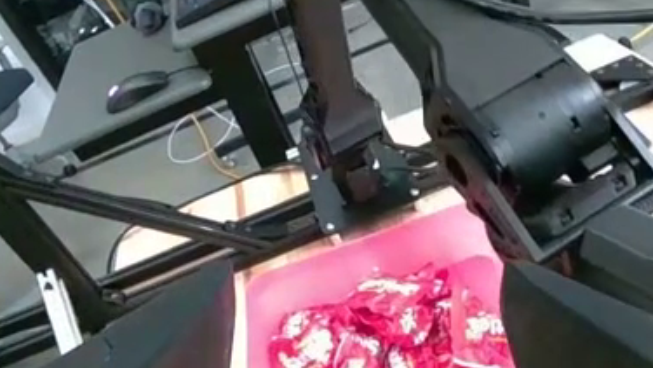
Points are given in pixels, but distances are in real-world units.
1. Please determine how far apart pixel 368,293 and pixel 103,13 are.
315.2 cm
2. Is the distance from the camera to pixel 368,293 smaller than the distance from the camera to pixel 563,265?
nope
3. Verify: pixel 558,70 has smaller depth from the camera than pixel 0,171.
yep
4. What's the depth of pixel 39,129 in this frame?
325.9 cm
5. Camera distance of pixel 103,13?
317.7 cm
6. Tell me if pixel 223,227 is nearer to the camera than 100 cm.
yep
